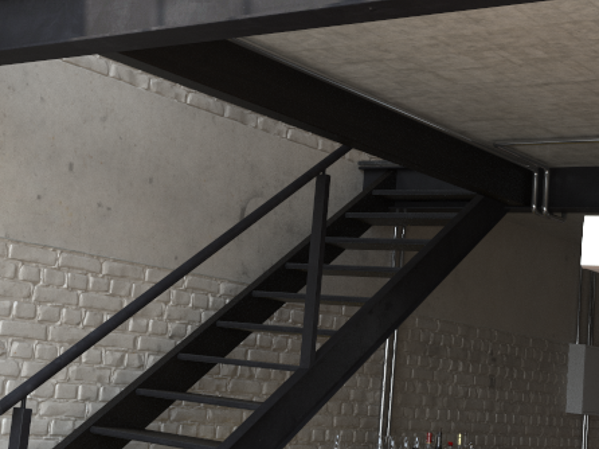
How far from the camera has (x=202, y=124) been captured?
5675 millimetres

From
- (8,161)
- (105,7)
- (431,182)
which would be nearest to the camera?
(105,7)

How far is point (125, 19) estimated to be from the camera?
3.57 m

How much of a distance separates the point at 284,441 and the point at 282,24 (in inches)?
78.7

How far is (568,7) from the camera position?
3.60m

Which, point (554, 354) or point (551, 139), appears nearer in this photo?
point (551, 139)

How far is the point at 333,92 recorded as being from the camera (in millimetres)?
4739

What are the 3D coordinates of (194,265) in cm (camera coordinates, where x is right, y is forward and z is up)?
(-37, 421, -14)

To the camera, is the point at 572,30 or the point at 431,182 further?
the point at 431,182

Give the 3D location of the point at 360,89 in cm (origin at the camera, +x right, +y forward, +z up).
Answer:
(24, 479, 54)

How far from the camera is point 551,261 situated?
8.95 meters

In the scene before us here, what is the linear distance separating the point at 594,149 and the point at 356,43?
192 cm

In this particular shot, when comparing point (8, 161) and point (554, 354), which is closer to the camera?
point (8, 161)

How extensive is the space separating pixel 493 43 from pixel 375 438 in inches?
124

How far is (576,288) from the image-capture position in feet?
30.6

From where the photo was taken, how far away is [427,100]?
16.2ft

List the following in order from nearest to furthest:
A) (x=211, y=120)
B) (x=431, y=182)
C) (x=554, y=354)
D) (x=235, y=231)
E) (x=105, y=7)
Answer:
(x=105, y=7)
(x=235, y=231)
(x=211, y=120)
(x=431, y=182)
(x=554, y=354)

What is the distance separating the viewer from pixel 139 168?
5.32 metres

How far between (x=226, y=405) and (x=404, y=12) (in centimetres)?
216

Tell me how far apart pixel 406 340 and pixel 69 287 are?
2.82 m

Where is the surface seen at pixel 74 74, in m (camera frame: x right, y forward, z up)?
(-0.96, 4.98, 0.64)

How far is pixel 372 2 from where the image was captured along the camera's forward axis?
2.98 meters

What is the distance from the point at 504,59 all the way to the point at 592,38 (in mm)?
409
